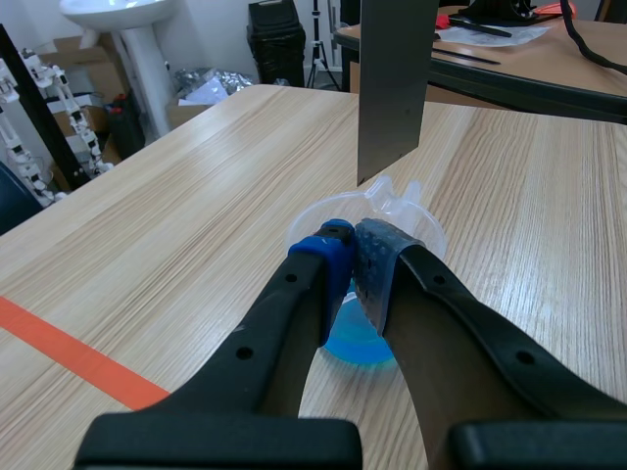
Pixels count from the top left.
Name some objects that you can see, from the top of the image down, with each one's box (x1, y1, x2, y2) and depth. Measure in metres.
white pedestal sink: [60, 0, 178, 137], 1.951 m
black tripod: [306, 0, 341, 91], 2.223 m
black trash bin: [248, 0, 306, 87], 2.118 m
cardboard box: [40, 33, 129, 103], 2.092 m
cardboard box: [350, 62, 506, 110], 0.722 m
clear plastic bag: [175, 68, 254, 105], 2.257 m
cardboard box: [167, 99, 211, 129], 2.172 m

